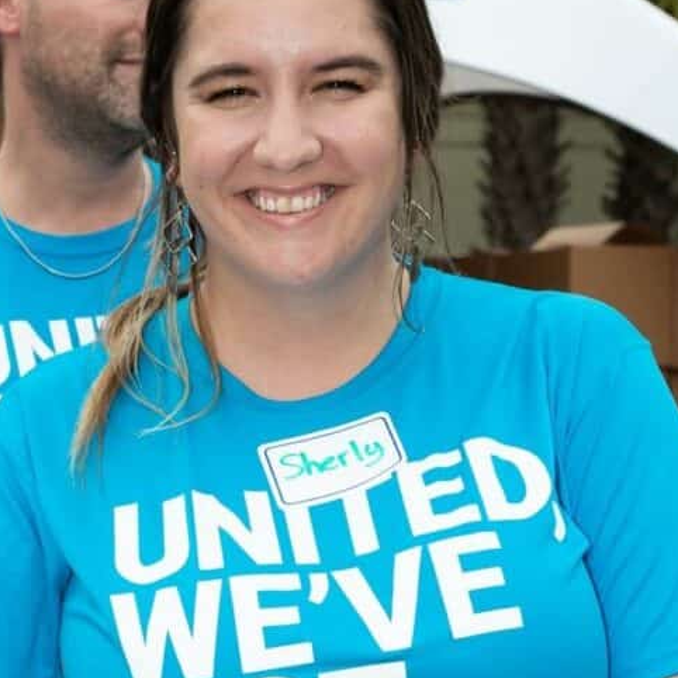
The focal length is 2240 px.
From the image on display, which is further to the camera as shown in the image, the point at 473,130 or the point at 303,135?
the point at 473,130

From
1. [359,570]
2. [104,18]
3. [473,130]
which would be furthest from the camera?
[473,130]

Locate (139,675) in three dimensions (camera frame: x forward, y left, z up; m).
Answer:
(1.64, 0.15, -0.25)

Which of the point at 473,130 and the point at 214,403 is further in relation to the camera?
the point at 473,130

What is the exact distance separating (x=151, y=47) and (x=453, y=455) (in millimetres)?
430

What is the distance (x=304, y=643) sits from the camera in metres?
1.61

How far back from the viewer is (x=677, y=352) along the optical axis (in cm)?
567

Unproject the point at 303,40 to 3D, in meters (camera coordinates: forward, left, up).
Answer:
(1.70, 0.03, 0.23)

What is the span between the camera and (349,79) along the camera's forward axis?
1721 mm

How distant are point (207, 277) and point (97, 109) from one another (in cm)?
112

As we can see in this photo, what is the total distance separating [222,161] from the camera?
172 cm

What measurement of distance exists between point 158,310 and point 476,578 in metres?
0.39

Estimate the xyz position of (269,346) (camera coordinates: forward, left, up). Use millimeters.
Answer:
(1756, 55, -6)

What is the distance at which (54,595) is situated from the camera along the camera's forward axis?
1.71 metres

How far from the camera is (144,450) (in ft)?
5.65

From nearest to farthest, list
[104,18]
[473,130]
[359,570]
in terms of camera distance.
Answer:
1. [359,570]
2. [104,18]
3. [473,130]

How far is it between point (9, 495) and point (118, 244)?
1162mm

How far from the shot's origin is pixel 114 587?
1.66 m

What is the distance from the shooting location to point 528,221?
654 inches

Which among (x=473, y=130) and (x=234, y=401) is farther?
(x=473, y=130)

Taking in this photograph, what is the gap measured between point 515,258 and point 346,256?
15.3 feet

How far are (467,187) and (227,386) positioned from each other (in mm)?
20043

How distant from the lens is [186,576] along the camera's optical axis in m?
1.65
